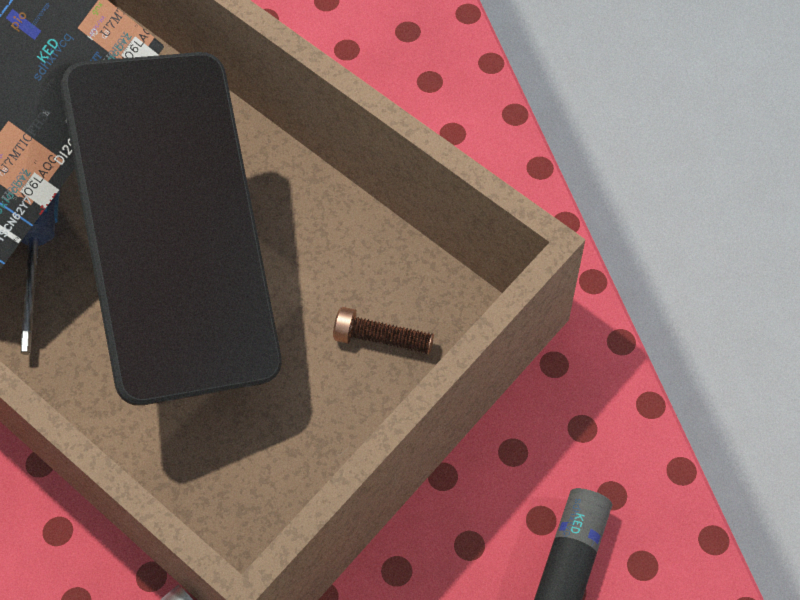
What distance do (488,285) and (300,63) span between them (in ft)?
0.427

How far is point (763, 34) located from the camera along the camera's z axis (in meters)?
1.575

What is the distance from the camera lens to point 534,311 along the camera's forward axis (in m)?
0.578

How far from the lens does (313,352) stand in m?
0.632

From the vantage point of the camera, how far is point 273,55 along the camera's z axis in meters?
0.628

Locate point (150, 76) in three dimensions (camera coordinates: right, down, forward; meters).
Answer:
(-0.104, -0.093, 0.592)

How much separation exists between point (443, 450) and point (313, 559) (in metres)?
0.087

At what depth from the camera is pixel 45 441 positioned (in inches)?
21.61

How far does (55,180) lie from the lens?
595 mm

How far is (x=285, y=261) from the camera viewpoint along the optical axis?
652 millimetres

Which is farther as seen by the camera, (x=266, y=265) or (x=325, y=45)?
(x=325, y=45)

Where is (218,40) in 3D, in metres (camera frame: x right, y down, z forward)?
(-0.084, -0.120, 0.659)

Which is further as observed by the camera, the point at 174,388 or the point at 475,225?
the point at 475,225

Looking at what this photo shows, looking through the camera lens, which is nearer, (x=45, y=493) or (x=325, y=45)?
(x=45, y=493)

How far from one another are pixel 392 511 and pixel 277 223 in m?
0.151

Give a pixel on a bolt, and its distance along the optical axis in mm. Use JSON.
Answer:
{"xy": [379, 332], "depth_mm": 623}

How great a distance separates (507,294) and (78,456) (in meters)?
0.177

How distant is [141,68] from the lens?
23.26 inches
